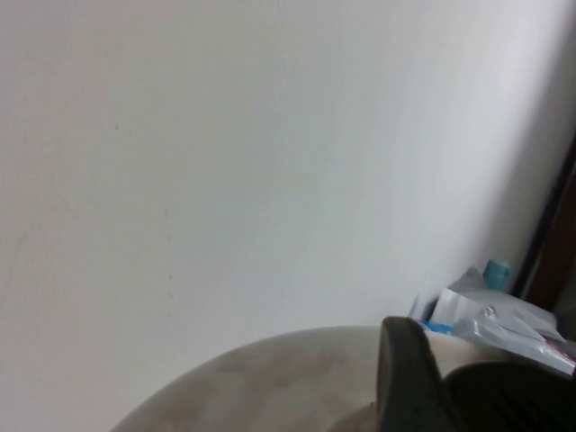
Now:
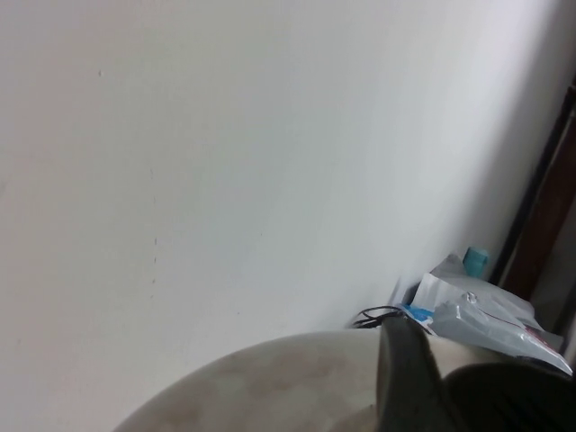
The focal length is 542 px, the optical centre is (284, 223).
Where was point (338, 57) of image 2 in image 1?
[348, 83]
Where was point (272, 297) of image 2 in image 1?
[288, 316]
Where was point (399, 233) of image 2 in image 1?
[415, 249]
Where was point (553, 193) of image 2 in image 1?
[574, 202]
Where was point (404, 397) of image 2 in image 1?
on the gripper
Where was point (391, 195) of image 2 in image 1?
[405, 213]
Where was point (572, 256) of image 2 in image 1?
out of view
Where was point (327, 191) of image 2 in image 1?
[340, 211]
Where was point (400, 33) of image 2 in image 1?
[409, 57]
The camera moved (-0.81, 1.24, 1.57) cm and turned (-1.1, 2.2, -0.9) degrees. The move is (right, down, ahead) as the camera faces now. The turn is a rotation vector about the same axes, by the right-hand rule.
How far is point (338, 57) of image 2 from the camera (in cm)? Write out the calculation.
Same point in image 1: (348, 83)
Lens distortion: small
With the camera's turn undone = (348, 83) rotated by (1.1, -2.2, 0.9) degrees = (330, 73)
Parallax in y = 73 − 57 = 16 px
Pixels from centre = 73 − 223 = -150 px
Depth = (focal length × move down − pixels from centre × move ahead) ÷ parallax = (542 × 1.24 − (-150) × 1.57) ÷ 16 = (672.08 − (-235.5)) ÷ 16 = 907.58 ÷ 16 = 56.7 cm
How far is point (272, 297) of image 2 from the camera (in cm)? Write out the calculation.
Same point in image 1: (288, 316)
Lens distortion: small
With the camera's turn undone = (288, 316) rotated by (1.1, -2.2, 0.9) degrees = (266, 305)
Parallax in y = 305 − 297 = 8 px, too small to triangulate
Estimated depth ≈ 67.7 cm
